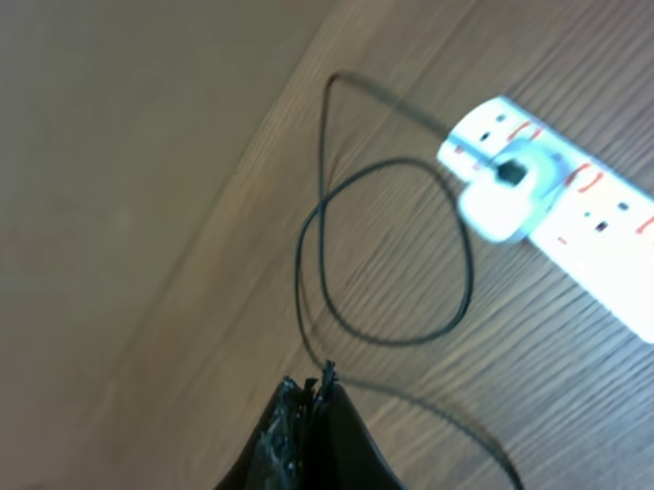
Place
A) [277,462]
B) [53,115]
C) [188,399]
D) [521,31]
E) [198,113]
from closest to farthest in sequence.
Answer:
[277,462], [521,31], [53,115], [198,113], [188,399]

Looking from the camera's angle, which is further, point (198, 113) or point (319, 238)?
point (198, 113)

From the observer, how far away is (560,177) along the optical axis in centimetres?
28.9

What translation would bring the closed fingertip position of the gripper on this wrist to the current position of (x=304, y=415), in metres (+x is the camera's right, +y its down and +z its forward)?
(-0.002, -0.005, -0.019)

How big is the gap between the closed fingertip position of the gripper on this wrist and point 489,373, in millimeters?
297

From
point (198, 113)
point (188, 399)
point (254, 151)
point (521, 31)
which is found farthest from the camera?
point (188, 399)

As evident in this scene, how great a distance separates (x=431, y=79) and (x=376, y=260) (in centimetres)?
17.9

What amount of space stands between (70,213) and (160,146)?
0.142m

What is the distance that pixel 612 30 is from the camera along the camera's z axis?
12.51 inches

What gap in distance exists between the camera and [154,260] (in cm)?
67.5

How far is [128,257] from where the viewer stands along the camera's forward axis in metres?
0.645

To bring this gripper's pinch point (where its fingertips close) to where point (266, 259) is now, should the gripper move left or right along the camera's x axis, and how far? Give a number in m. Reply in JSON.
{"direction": "left", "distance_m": 0.074}

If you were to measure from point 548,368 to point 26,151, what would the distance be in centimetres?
54.1

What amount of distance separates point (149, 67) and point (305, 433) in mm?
491

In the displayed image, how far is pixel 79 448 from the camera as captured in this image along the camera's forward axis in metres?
0.886

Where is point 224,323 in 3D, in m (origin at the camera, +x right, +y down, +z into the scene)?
(-0.139, 0.106, 0.594)

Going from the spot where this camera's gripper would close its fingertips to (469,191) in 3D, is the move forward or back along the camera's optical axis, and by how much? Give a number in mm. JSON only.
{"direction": "forward", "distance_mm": 230}

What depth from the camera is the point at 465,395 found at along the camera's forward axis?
1.195 ft

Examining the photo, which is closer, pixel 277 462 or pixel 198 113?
pixel 277 462

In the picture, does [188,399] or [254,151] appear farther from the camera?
[188,399]

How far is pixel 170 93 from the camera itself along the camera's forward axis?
499 mm

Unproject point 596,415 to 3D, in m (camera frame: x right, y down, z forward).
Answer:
(0.183, 0.117, 0.302)

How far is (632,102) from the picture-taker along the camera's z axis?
305 millimetres

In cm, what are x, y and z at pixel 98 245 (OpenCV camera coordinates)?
(-31.5, 0.1, 60.3)

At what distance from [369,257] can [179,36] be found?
0.306m

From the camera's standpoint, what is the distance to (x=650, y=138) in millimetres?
296

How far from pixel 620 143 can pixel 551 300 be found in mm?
120
